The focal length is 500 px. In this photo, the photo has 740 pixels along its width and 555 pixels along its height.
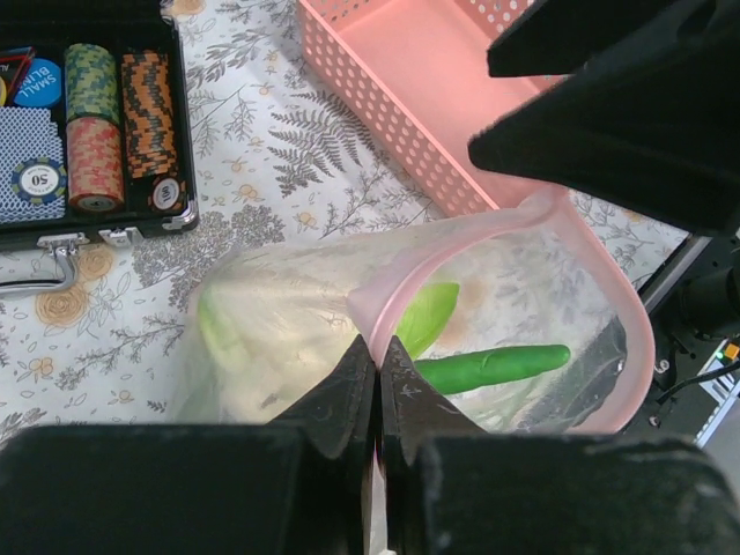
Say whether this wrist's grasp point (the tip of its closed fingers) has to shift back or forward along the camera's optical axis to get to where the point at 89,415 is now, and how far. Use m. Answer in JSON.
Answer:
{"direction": "forward", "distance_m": 0.242}

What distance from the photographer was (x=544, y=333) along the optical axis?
1.515 feet

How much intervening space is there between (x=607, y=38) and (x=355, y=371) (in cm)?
14.0

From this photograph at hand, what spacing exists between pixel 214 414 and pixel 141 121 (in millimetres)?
248

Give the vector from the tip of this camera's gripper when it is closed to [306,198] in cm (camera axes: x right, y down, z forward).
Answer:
(-6.1, -9.5, 32.1)

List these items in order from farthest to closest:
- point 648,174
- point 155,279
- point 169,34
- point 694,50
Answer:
1. point 169,34
2. point 155,279
3. point 648,174
4. point 694,50

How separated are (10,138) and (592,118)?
46.0 cm

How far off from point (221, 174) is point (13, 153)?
0.533 feet

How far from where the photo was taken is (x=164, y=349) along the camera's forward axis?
41.3 cm

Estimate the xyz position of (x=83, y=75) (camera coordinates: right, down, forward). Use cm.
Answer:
(-23.8, -16.8, 41.9)

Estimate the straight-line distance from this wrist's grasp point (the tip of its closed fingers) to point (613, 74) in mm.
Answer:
94

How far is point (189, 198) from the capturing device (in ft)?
1.361

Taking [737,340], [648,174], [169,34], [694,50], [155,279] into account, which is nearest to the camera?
[694,50]

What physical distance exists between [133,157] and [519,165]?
35.9 centimetres

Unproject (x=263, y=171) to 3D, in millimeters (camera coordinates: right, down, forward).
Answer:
(-100, -99, 471)

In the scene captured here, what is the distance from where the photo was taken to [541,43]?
17.0 cm

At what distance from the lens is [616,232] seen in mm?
516

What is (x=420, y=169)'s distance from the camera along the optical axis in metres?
0.466

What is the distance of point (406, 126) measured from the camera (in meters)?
0.434

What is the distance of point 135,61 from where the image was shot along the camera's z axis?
1.434 feet

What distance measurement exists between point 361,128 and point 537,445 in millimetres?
494

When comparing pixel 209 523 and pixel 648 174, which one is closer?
pixel 209 523

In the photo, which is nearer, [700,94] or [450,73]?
[700,94]

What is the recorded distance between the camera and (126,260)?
16.86 inches

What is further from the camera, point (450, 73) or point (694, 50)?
point (450, 73)

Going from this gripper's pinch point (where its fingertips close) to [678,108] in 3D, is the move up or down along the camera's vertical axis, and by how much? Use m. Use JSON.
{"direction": "up", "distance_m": 0.062}

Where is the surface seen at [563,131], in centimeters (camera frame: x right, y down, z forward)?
(5.4, -4.1, 13.7)
